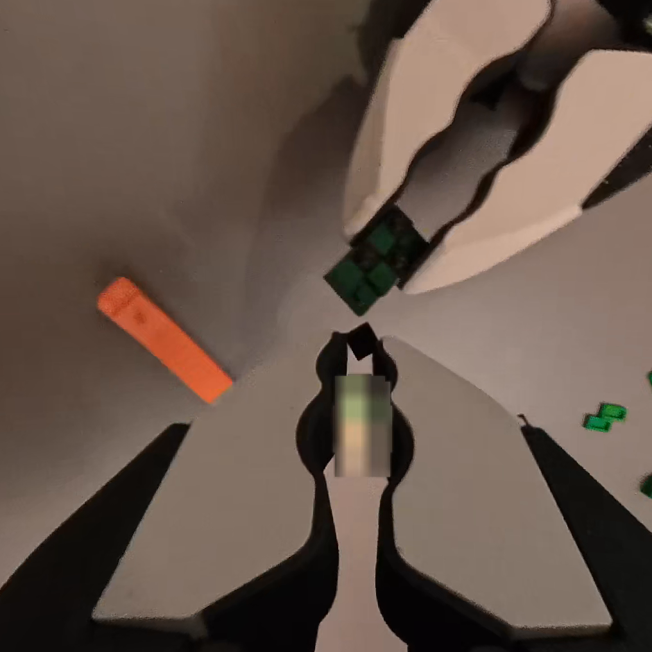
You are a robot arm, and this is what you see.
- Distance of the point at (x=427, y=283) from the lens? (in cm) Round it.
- Around 16 centimeters
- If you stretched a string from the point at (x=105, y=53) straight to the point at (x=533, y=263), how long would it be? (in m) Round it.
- Around 0.21 meters
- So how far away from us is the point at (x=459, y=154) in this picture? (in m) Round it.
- Around 0.25 meters
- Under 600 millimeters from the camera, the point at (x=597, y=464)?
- Yep
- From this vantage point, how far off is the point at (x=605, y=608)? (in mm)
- Around 59 millimeters
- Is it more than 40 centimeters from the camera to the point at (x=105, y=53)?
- Nope
